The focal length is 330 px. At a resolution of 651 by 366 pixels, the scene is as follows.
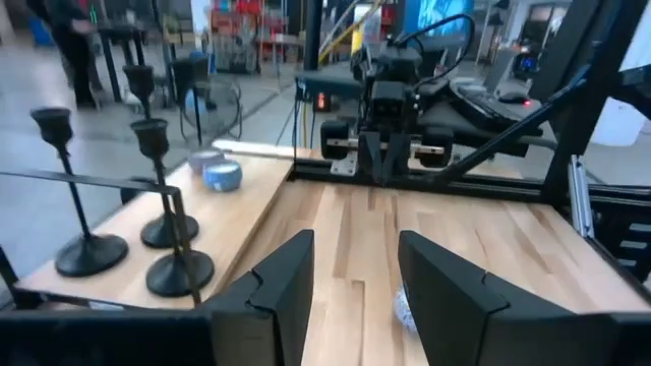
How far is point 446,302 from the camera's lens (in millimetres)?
74

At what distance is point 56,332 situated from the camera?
0.035 meters

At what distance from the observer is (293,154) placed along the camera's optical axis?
39.42 inches

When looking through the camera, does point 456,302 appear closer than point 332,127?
Yes

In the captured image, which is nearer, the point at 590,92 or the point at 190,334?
the point at 190,334

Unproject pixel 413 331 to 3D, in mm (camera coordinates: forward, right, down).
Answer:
(447, 116, 198)

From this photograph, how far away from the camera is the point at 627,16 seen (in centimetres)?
64.5

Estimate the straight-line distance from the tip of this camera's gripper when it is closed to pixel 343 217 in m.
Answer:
0.627

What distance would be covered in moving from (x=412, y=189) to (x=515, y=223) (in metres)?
0.253

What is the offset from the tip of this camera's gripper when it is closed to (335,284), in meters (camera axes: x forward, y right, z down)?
(0.420, 0.001, 0.138)

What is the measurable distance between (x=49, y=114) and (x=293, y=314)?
0.447 metres

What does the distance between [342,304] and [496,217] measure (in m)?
0.496

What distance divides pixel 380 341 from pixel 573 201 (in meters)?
0.592

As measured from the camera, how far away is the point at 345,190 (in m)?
0.859

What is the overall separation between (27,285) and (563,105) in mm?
1017

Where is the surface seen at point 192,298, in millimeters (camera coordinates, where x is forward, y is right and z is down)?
(417, -172, 142)

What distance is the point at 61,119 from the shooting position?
37.6 centimetres

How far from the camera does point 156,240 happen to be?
0.498 meters

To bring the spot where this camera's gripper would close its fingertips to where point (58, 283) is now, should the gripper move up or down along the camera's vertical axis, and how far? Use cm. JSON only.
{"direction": "down", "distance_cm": 10.4}

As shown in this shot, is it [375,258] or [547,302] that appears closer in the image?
[547,302]

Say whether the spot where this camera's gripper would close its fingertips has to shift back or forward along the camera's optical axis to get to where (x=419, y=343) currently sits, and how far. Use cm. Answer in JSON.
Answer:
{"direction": "forward", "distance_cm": 32.2}

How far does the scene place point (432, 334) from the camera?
0.268 ft

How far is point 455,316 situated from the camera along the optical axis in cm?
7.0

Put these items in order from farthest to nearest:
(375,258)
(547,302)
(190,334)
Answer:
1. (375,258)
2. (547,302)
3. (190,334)

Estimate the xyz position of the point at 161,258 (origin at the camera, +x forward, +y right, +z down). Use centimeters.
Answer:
(46.0, -23.4, 10.1)

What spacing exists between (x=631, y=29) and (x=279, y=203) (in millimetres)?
810

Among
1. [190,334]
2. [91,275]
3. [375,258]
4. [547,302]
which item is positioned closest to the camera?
[190,334]
